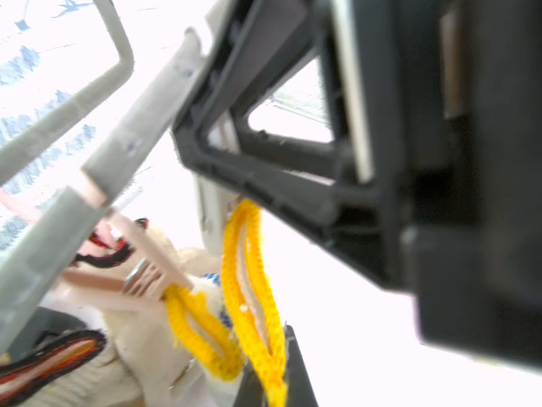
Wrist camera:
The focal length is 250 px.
**Question:** What distance is there between pixel (17, 252) and pixel (199, 157) (m)? Format: JSON
**Answer:** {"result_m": 0.052}

**Question:** How far back from the lens is pixel (40, 85) (m)? Format: JSON
**Answer:** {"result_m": 0.349}

**Question:** For this image, determine the depth of pixel (47, 94). Use m. Format: JSON
**Answer:** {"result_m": 0.358}

**Question:** What is the distance between the camera and pixel (199, 157) (m)? Format: JSON
**Answer:** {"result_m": 0.080}

**Question:** Which object, pixel (9, 23) or pixel (127, 178), has more distance to the camera? Format: JSON
**Answer:** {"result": "pixel (9, 23)"}

